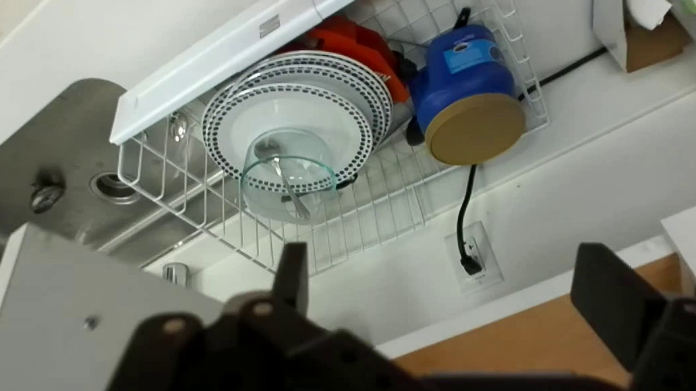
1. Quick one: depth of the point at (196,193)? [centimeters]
About 106.2 cm.
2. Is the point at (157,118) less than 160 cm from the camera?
Yes.
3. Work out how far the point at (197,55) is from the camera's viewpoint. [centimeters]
About 70.0 cm.
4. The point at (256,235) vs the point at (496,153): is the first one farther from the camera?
Yes.
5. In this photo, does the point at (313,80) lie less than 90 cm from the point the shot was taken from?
Yes.
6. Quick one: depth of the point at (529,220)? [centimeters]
About 82.0 cm.
